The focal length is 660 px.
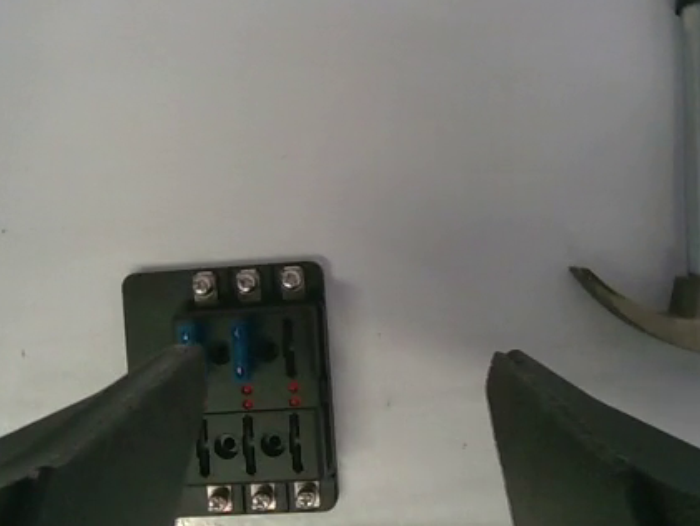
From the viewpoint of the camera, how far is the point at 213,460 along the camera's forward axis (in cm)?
20.8

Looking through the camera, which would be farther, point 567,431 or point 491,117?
point 491,117

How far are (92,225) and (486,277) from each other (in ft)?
0.456

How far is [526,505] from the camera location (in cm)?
11.8

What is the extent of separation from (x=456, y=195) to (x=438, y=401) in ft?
0.230

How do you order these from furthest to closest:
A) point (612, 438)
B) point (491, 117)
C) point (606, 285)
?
point (491, 117)
point (606, 285)
point (612, 438)

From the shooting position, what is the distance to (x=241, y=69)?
230 millimetres

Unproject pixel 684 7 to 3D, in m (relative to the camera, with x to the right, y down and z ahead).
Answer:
(0.107, -0.082, 0.208)

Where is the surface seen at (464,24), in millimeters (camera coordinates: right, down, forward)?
(39, -81, 223)

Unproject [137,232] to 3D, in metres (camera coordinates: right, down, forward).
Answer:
(-0.075, -0.011, 0.231)

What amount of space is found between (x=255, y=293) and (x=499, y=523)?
114mm

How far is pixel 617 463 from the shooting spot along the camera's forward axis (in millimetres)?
81

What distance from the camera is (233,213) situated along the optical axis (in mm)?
228

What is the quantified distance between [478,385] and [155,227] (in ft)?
0.408

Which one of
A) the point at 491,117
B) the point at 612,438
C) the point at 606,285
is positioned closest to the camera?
the point at 612,438

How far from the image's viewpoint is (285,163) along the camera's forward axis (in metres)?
0.227

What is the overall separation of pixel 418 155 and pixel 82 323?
13.2cm

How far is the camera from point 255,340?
0.207m

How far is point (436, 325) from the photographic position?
22.1 cm

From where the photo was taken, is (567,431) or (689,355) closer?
(567,431)

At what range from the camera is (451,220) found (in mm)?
222

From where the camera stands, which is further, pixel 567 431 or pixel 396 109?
pixel 396 109

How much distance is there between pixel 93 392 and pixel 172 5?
0.139 metres
